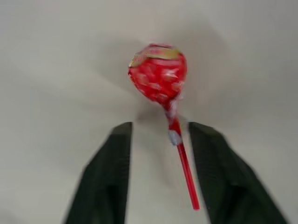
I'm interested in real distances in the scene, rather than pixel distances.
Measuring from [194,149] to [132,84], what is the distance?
4.7cm

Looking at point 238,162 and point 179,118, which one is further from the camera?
point 179,118

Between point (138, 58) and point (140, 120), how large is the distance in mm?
36

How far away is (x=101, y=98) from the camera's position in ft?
0.343

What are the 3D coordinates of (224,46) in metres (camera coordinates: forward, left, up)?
(0.089, -0.037, 0.032)

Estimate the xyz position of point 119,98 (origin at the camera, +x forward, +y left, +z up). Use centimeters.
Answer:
(10.3, 1.6, 0.7)

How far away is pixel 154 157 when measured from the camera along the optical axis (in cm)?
10.5

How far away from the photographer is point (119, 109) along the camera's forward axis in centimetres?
10.5

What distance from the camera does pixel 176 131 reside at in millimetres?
98

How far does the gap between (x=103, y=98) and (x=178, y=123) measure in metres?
0.044

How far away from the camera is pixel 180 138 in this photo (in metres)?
0.099

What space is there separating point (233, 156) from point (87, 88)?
0.267ft

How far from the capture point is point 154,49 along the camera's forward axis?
0.268 feet

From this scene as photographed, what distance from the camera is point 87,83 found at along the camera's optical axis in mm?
103

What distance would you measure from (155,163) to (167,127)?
0.071ft

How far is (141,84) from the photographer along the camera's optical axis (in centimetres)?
8.3

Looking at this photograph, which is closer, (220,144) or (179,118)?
(220,144)

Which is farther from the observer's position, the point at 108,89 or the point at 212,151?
the point at 108,89

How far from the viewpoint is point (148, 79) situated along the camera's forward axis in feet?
0.266

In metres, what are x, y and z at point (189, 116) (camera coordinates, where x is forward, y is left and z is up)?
(0.102, -0.023, -0.002)
